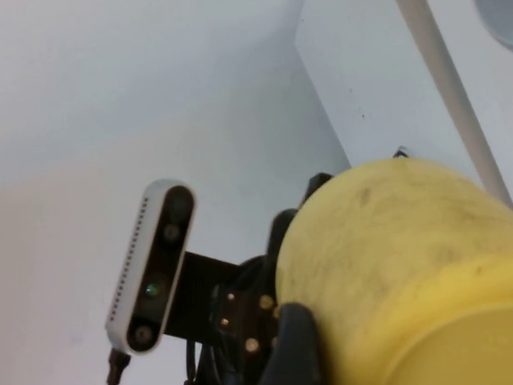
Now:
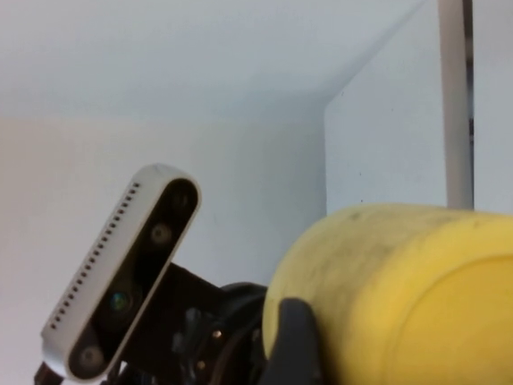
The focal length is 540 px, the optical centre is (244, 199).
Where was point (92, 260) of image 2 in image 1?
moved
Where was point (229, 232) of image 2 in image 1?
[262, 205]
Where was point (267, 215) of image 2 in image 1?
[291, 173]
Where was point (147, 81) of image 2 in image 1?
[122, 101]
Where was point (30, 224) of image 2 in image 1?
[82, 275]
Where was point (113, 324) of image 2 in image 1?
moved
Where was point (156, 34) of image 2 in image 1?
[106, 56]
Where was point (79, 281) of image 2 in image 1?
moved
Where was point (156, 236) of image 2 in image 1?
moved
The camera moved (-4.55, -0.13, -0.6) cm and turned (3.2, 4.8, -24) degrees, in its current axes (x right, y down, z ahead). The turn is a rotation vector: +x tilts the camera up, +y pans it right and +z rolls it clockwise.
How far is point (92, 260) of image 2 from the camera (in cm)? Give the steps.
Same point in image 1: it moved, so can't triangulate
Depth by eye ≈ 20.7 cm
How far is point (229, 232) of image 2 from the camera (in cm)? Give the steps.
Same point in image 1: (262, 205)
Lens distortion: small
Without the rotation = (262, 205) rotated by (-3.2, -4.8, 24) degrees = (208, 232)
Disparity in x = 208 − 229 = -21 px
Pixels from centre = 208 − 244 = -36 px
Depth = (focal length × move right − pixels from centre × move ahead) / disparity = (540 × (-4.55) − (-36) × (-0.6)) / (-21) = (-2457 − 21.6) / (-21) = -2478.6 / (-21) = 118.0 cm
